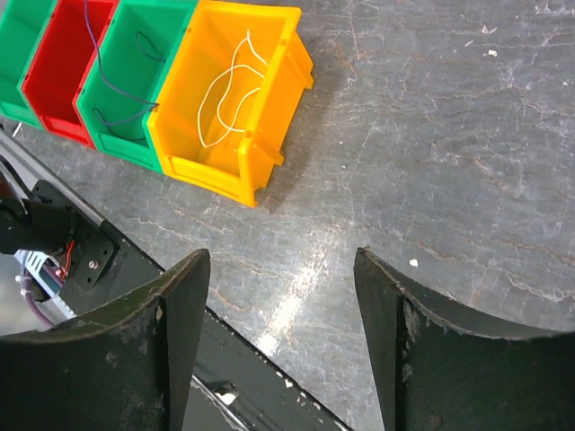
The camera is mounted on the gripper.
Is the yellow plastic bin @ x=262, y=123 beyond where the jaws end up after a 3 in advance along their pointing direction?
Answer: Yes.
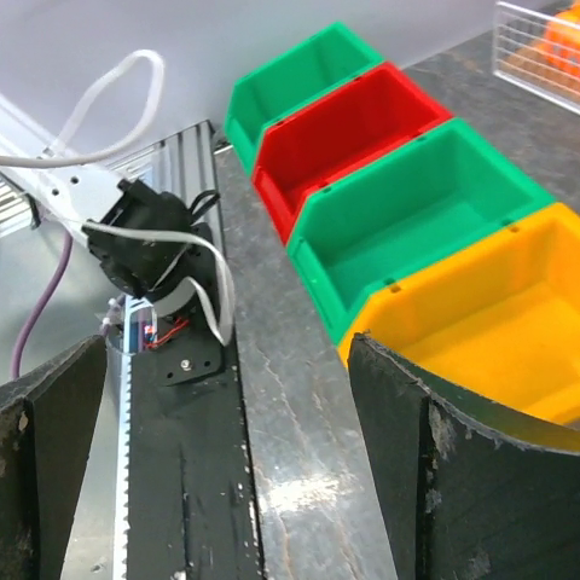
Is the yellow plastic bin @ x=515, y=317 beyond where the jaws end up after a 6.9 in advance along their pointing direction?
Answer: No.
